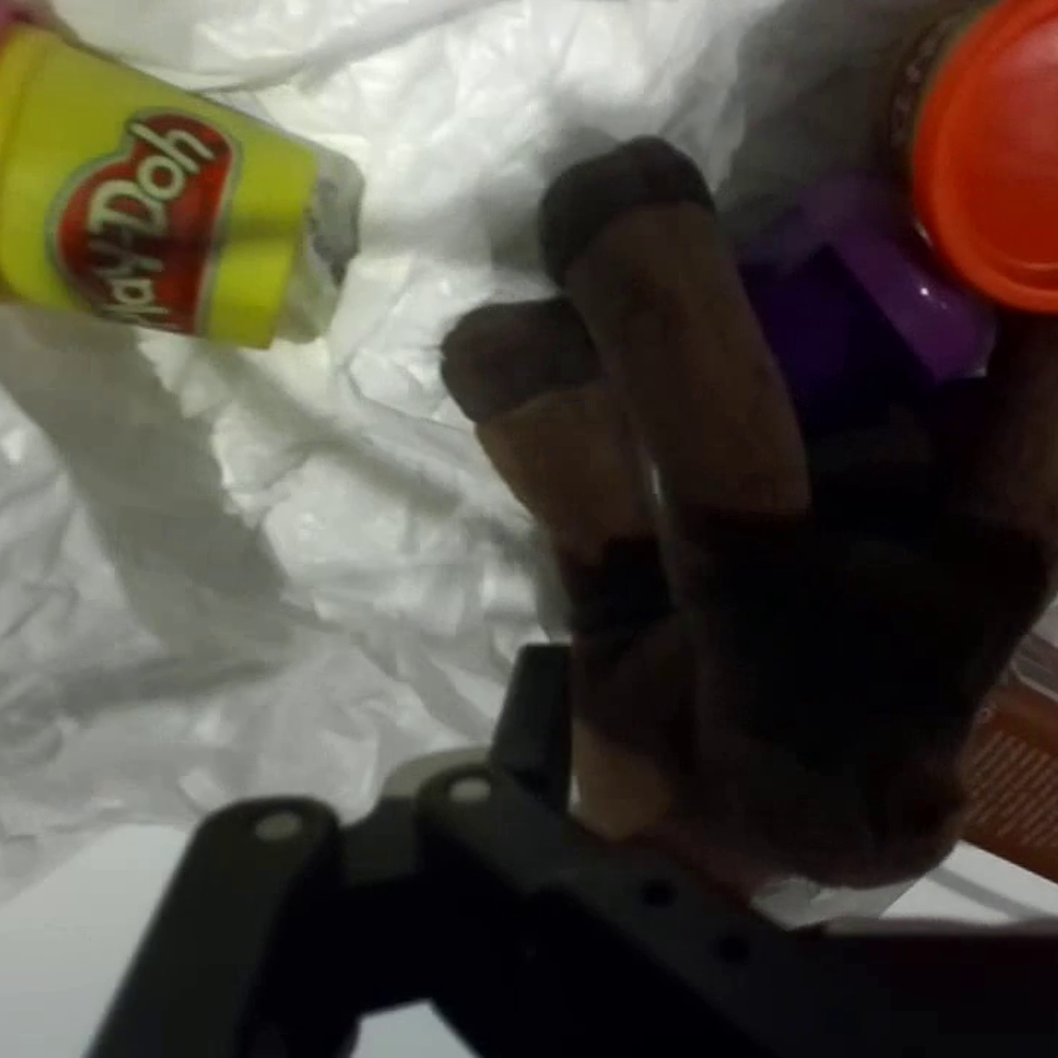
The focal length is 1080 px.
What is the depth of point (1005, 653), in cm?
17.7
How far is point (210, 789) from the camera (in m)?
0.220
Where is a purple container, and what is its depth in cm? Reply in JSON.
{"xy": [880, 332], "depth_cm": 18.7}
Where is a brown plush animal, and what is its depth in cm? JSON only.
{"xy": [814, 585], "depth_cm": 17.0}
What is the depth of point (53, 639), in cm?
19.1
